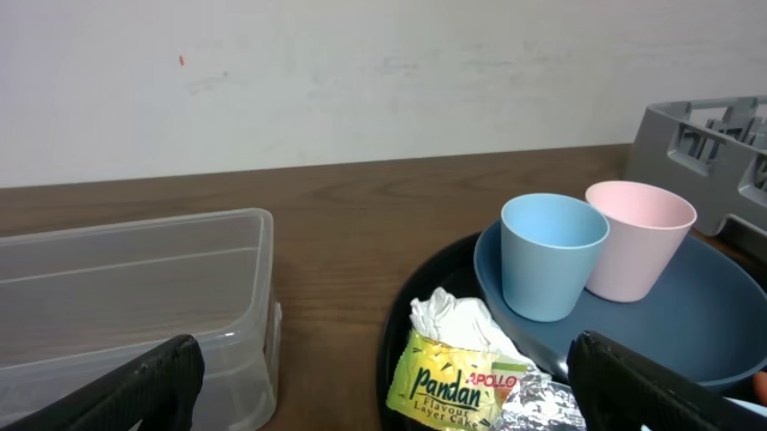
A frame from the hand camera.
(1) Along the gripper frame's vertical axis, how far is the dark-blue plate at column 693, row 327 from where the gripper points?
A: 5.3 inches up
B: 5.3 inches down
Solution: B
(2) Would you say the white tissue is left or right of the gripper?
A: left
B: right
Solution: B
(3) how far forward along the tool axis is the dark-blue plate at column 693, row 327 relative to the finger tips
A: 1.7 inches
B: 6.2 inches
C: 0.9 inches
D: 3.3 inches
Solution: B
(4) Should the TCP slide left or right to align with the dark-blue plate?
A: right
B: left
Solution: A
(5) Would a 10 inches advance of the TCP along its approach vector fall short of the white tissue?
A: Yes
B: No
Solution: B
